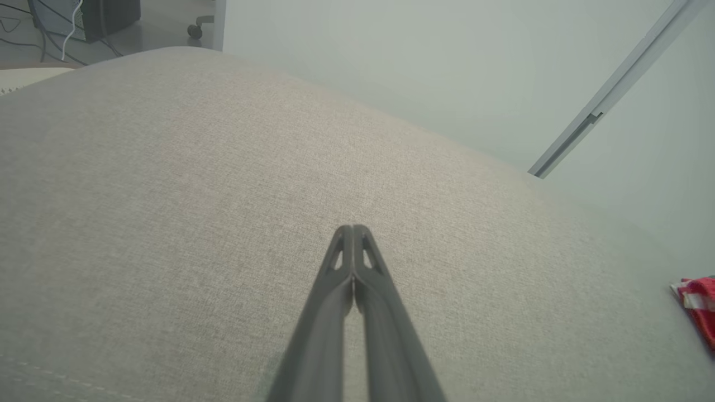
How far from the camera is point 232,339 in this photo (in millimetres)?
154

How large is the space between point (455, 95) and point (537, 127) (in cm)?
25.0

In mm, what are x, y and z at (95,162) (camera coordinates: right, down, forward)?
(-191, -24, 198)

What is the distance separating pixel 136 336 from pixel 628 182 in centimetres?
116.5

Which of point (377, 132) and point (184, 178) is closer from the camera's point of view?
point (184, 178)

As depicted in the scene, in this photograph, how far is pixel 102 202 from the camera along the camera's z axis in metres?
0.179

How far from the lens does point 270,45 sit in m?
0.682

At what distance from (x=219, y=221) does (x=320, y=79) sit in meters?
0.609

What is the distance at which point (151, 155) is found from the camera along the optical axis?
0.218 meters

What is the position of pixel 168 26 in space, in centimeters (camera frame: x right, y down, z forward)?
(-112.5, -102.3, 162.8)

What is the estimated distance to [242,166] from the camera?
239mm

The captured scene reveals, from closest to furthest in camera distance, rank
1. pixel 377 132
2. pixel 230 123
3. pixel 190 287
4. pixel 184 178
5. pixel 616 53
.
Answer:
pixel 190 287
pixel 184 178
pixel 230 123
pixel 377 132
pixel 616 53

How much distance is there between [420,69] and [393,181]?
19.58 inches

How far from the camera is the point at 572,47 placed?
0.610 meters

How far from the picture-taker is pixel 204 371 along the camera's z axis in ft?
0.465

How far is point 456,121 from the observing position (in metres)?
0.752

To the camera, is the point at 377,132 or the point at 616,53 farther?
the point at 616,53
